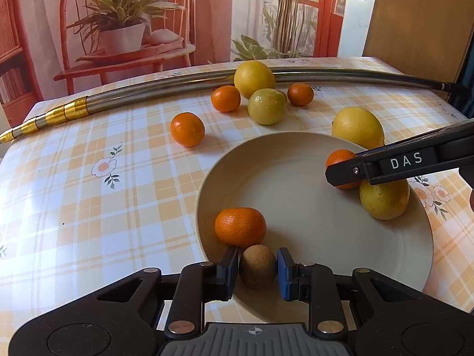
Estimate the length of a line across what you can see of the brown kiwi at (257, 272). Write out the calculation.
True size ≈ 2.6 cm
Edges: (257, 244), (257, 289)
Apparent size = 289 - 244 = 45 px
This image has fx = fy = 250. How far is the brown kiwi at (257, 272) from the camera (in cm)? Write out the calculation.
Distance from the camera = focal length · true size / apparent size = 250 · 2.6 / 45 = 14.4 cm
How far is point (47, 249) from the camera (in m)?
0.168
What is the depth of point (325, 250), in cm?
19.0
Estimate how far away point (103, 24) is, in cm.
50.7
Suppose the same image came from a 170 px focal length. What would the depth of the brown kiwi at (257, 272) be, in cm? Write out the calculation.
Distance from the camera = focal length · true size / apparent size = 170 · 2.6 / 45 = 9.8 cm
